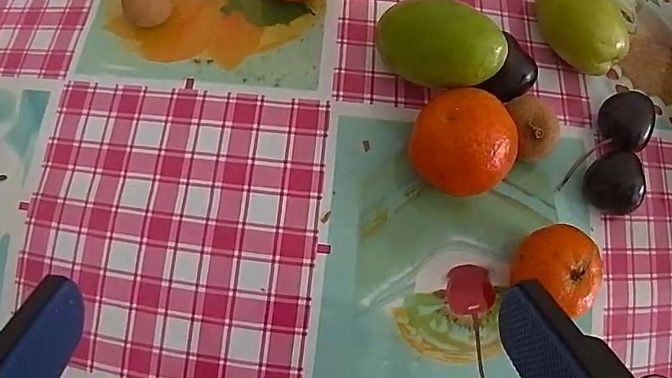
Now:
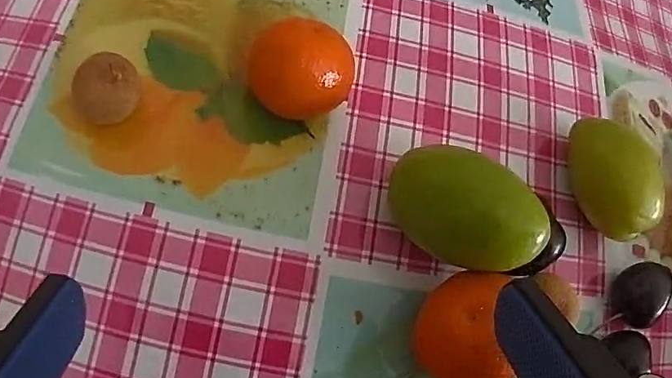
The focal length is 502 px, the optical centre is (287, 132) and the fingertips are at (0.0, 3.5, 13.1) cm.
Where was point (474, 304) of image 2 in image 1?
[451, 107]
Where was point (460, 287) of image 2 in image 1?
[440, 99]
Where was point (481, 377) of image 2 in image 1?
[468, 171]
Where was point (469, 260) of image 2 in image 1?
[446, 79]
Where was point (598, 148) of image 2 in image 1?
out of view
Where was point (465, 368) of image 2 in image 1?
[453, 165]
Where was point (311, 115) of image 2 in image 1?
out of view
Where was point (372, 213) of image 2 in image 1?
[369, 66]
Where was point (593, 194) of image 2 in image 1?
[558, 34]
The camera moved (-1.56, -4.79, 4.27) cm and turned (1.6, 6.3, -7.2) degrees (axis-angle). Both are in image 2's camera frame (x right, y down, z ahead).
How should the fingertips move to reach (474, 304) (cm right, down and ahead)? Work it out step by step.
Match in image 1: (451, 107)
Lens distortion: too large to triangulate
Estimated depth: about 13.3 cm
Right of the camera: about 5.4 cm
Down from the camera: about 5.0 cm
Offset = (right, down, depth) - fingertips = (5.4, 5.0, 13.3) - (0.0, 3.5, 13.1) = (5.4, 1.5, 0.2) cm
If I closed now, would that point be between the fingertips? no
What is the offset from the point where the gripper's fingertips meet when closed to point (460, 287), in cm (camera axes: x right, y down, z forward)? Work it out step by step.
Match in image 1: (440, 99)
Lens distortion: too large to triangulate
Estimated depth: about 13.9 cm
Right of the camera: about 5.2 cm
Down from the camera: about 4.6 cm
Offset = (right, down, depth) - fingertips = (5.2, 4.6, 13.9) - (0.0, 3.5, 13.1) = (5.2, 1.1, 0.8) cm
If I closed now, would that point be between the fingertips? no
